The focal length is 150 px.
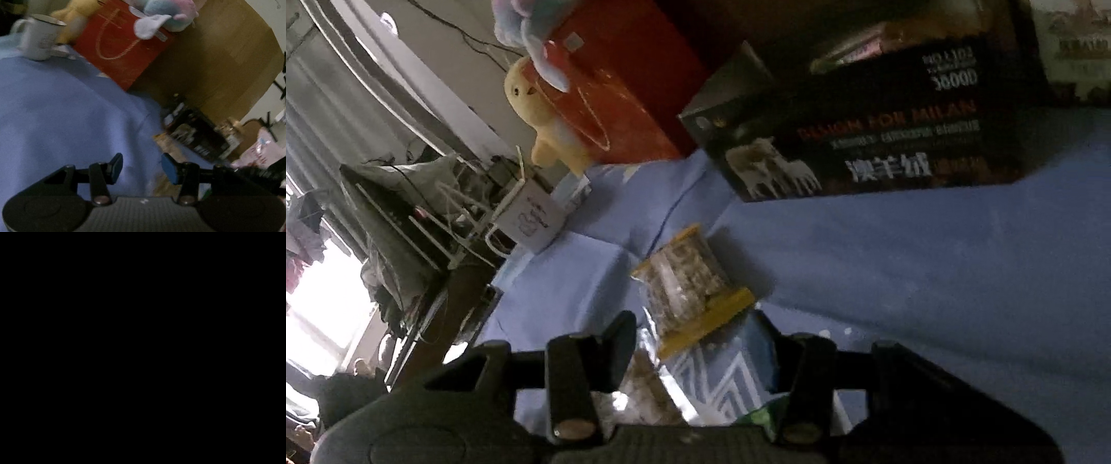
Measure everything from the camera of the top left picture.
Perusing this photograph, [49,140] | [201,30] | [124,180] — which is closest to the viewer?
[49,140]

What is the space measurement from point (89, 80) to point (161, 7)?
231 mm

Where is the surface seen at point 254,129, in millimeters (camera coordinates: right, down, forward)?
(471, 52, 477)

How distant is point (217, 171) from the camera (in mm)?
80

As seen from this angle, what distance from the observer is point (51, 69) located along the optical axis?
8.92 inches

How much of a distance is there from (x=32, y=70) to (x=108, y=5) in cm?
25.0

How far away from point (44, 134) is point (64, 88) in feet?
0.35

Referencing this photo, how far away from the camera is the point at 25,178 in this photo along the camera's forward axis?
0.09 meters

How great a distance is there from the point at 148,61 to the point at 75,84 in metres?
0.18

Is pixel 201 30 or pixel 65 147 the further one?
pixel 201 30

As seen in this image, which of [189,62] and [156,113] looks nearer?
[156,113]

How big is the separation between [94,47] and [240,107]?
54.0 centimetres

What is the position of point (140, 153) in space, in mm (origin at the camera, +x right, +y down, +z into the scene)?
(-4, 58, 217)

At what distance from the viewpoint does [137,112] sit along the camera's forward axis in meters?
0.32

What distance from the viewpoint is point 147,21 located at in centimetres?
27.2

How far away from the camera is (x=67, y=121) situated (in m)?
0.17

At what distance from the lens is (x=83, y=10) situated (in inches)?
11.18

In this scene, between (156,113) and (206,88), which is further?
(206,88)

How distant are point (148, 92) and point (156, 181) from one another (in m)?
0.34

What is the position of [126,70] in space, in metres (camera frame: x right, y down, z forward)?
(-0.041, -0.112, 0.347)

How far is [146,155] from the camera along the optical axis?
221mm

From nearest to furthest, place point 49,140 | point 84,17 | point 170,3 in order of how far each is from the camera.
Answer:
point 49,140 < point 170,3 < point 84,17

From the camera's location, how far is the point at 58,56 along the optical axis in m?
0.27
